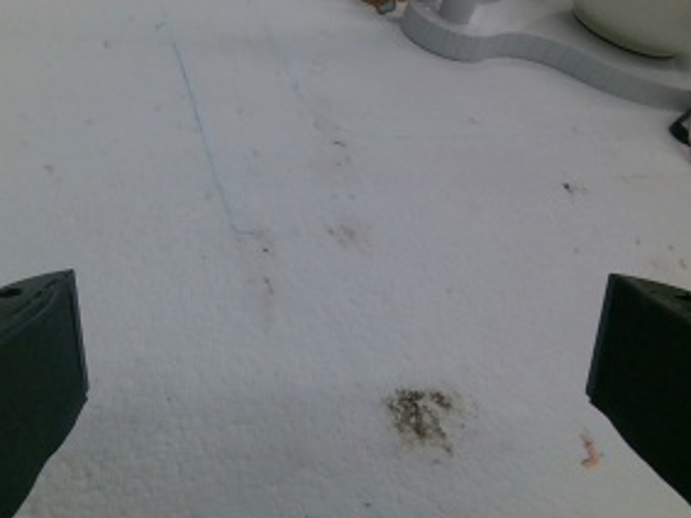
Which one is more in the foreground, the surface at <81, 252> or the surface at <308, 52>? surface at <81, 252>
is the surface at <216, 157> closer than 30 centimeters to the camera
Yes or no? Yes.
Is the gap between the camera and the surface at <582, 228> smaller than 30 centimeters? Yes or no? Yes.
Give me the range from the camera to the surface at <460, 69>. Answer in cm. 32
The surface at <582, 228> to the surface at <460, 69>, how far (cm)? 13
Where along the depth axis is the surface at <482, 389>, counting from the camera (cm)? 18
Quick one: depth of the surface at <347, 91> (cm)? 27
